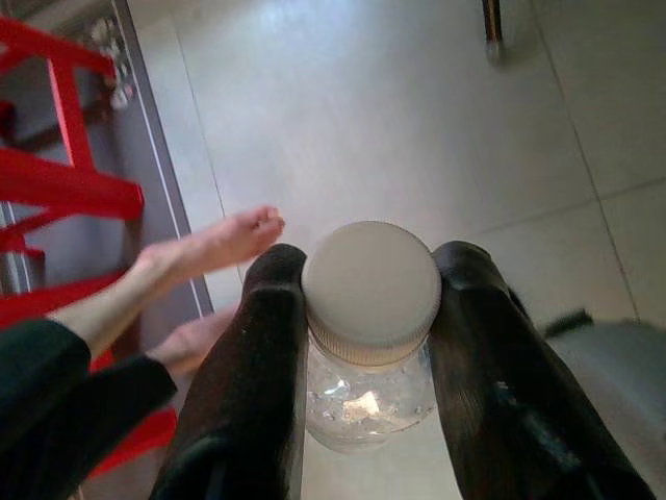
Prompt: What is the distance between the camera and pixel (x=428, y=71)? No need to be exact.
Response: Maybe 659 mm.

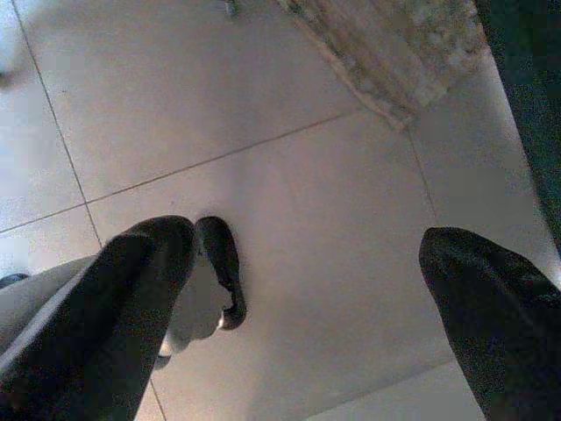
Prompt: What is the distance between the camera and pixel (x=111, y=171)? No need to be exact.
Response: Maybe 595 mm.

